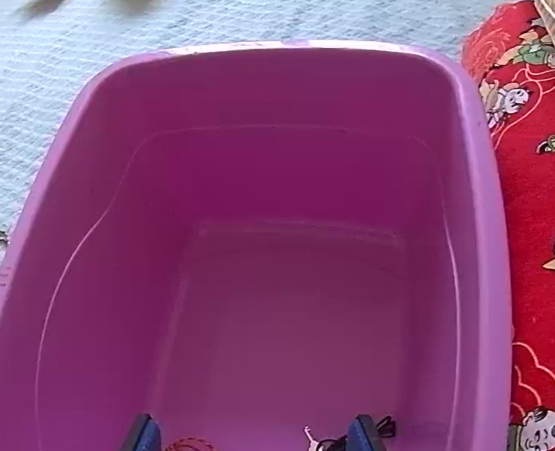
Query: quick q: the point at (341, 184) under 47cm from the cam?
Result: Yep.
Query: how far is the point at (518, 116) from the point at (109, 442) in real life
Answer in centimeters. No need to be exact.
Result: Around 35cm, point to point.
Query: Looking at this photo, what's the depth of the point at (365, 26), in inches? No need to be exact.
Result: About 22in.
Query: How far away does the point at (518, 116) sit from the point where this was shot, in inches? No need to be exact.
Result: 10in or so.
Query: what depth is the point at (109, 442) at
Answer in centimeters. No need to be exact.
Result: It's about 31cm away.
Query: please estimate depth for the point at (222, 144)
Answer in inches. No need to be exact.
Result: Estimated at 14in.
